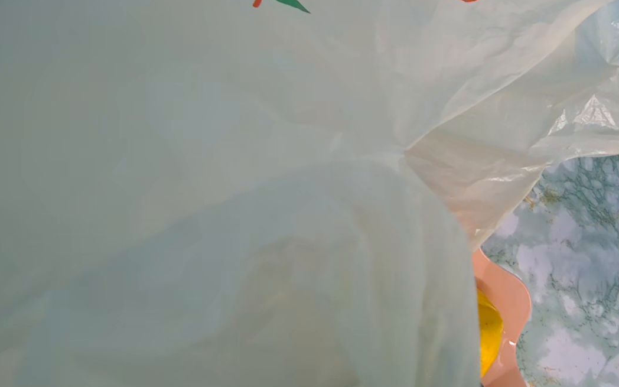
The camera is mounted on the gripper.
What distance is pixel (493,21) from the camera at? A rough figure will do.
about 8 inches
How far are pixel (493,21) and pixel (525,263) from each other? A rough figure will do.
about 12 inches
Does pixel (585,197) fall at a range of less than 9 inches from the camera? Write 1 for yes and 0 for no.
0
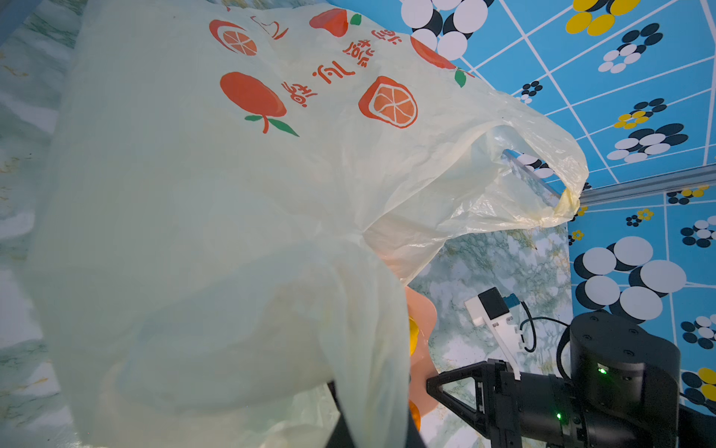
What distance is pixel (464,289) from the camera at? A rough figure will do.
about 19 inches
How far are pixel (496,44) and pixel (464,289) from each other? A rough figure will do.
about 17 inches
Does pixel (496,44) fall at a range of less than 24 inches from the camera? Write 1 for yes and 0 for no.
1
